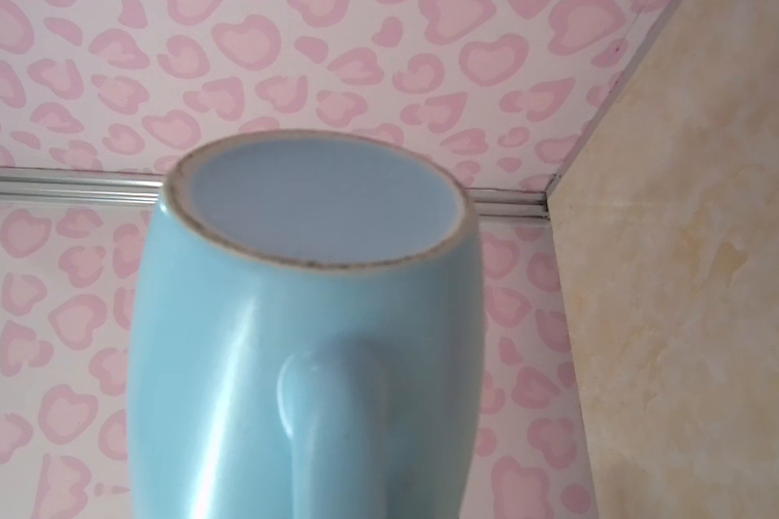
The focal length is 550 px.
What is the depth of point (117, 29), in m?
0.581
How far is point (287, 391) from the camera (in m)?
0.086
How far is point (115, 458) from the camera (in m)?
0.681
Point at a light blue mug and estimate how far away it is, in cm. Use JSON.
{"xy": [304, 352], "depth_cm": 8.6}
